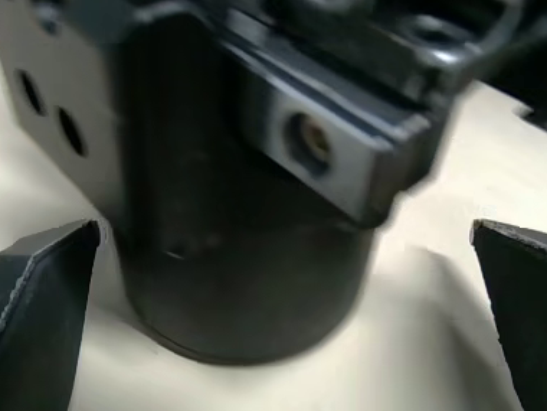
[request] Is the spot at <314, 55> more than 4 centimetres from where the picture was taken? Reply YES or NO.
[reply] YES
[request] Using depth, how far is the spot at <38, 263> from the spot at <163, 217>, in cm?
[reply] 2.0 centimetres
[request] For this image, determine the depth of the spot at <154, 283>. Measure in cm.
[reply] 8.6 centimetres
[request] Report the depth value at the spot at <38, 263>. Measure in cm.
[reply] 7.5 centimetres
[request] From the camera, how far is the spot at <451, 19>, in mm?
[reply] 61 millimetres
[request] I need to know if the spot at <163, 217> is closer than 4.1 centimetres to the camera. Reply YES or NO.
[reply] NO
